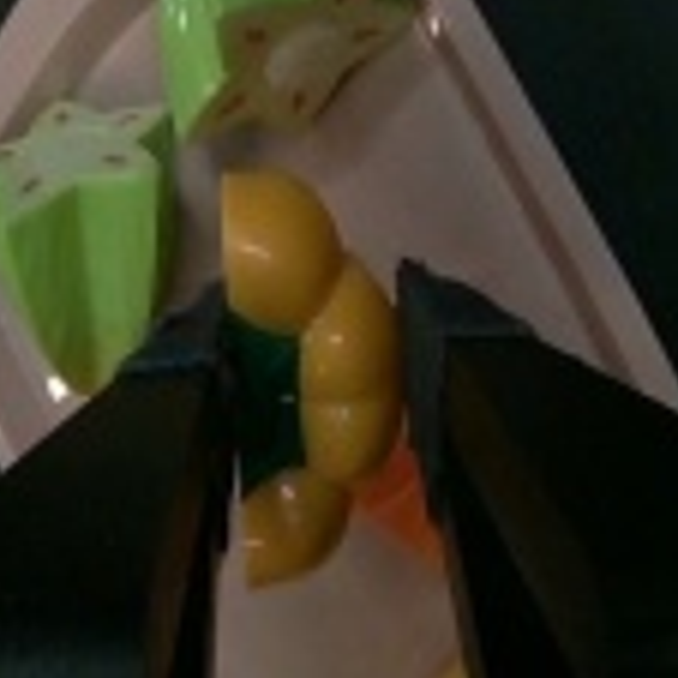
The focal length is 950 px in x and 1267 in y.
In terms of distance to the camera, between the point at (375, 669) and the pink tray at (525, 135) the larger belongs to the point at (375, 669).
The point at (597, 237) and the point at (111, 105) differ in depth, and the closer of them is the point at (597, 237).
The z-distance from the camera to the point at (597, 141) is 18.5 centimeters.
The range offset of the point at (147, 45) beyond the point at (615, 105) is 3.3 centimeters.
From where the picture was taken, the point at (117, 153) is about 19.8 centimeters away.
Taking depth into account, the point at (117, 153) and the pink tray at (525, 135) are 8.5 centimeters apart.
